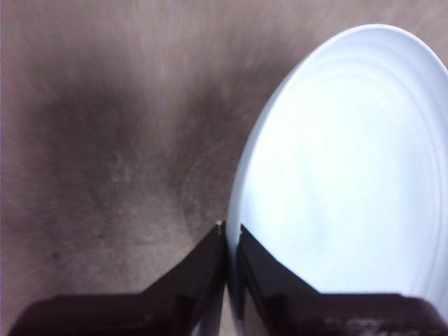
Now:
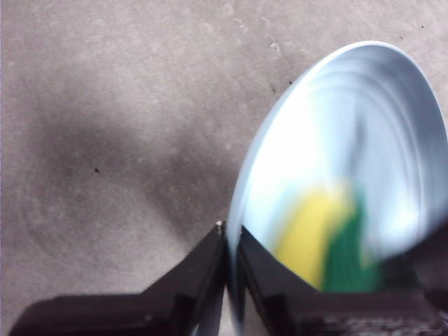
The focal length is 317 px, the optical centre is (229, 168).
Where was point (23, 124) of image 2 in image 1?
[190, 124]
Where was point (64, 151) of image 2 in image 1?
[222, 157]
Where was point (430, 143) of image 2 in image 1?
out of view
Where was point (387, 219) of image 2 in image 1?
out of view
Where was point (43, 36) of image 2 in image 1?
[213, 39]
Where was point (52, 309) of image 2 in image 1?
on the gripper
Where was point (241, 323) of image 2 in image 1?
on the gripper
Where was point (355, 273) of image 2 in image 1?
out of view
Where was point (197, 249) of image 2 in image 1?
on the gripper
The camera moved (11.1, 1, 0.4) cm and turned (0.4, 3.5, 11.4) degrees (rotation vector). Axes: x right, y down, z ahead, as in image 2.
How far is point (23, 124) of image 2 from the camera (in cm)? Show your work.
Same point in image 1: (190, 124)
Lens distortion: small
Without the rotation = (190, 124) rotated by (-0.4, -3.5, -11.4) degrees = (163, 136)
Shift in x = 163 - 23 = 140 px
Pixels from centre = 163 - 229 = -66 px
Depth = (focal length * move right - pixels from centre * move ahead) / shift = (317 * 11.1 - (-66) * 0.4) / 140 = (3518.7 - (-26.4)) / 140 = 3545.1 / 140 = 25.3 cm
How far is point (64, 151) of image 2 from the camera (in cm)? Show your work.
Same point in image 1: (222, 157)
Lens distortion: small
Without the rotation = (222, 157) rotated by (-0.4, -3.5, -11.4) degrees = (201, 163)
Shift in x = 201 - 64 = 137 px
Pixels from centre = 201 - 229 = -28 px
Depth = (focal length * move right - pixels from centre * move ahead) / shift = (317 * 11.1 - (-28) * 0.4) / 137 = (3518.7 - (-11.2)) / 137 = 3529.9 / 137 = 25.8 cm
